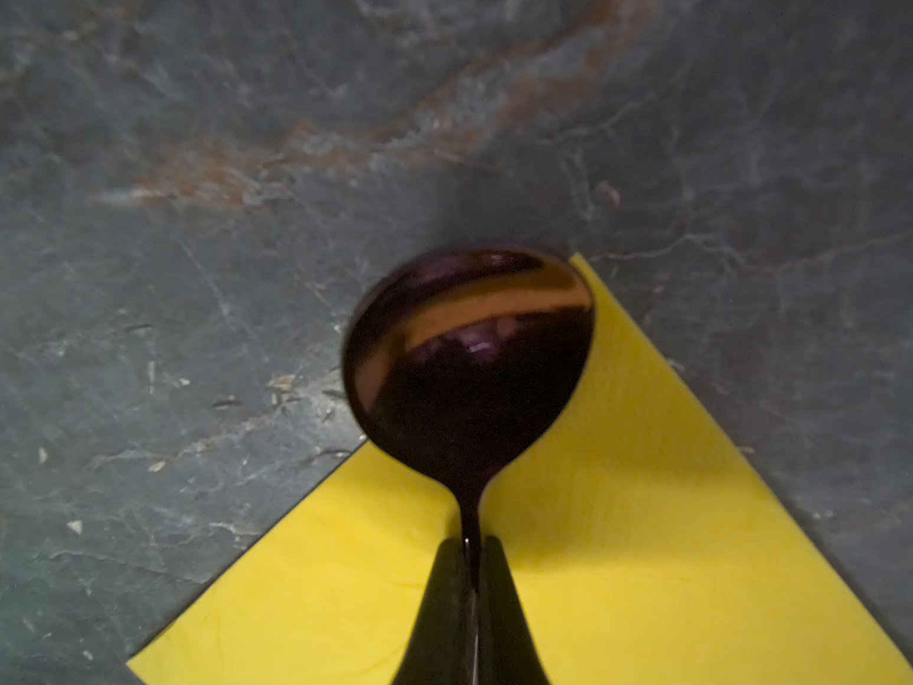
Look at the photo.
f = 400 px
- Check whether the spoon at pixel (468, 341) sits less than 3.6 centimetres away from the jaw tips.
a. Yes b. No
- b
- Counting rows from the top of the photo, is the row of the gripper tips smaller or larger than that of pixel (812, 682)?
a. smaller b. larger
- a
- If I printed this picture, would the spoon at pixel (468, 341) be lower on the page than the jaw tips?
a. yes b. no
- b
